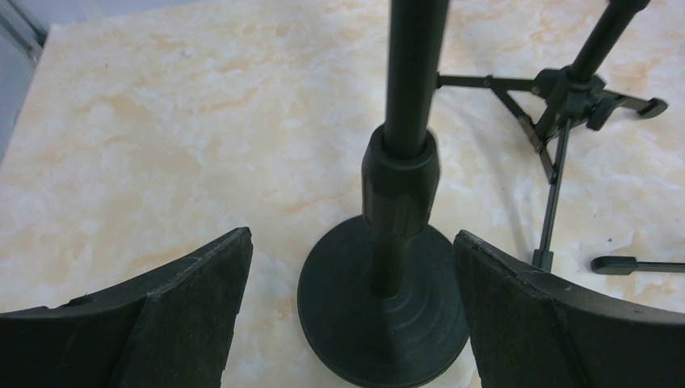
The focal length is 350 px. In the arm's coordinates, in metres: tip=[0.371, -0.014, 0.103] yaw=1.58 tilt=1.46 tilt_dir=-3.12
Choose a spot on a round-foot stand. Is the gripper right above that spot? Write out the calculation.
Round-foot stand: pixel (380, 316)
Going straight down, the gripper lands at: (355, 292)
Offset right in the picture ≈ 0.014 m
Offset up in the picture ≈ -0.014 m
Picture right, in the arm's axes = (cos(yaw), sin(yaw)) = (cos(1.58), sin(1.58)) = (-0.009, 1.000)
Picture up, in the arm's axes = (-sin(yaw), cos(yaw)) = (-1.000, -0.009)
Move = offset right × picture right + offset up × picture up = 0.014 × (-0.009, 1.000) + (-0.014) × (-1.000, -0.009) = (0.014, 0.014) m
New position = tip + move = (0.371, -0.014) + (0.014, 0.014) = (0.385, 0.000) m
Distance to move = √(0.014² + 0.014²) = 0.01980 m
Lined up (within 0.02 m)? 0.01980 < 0.02, so yes
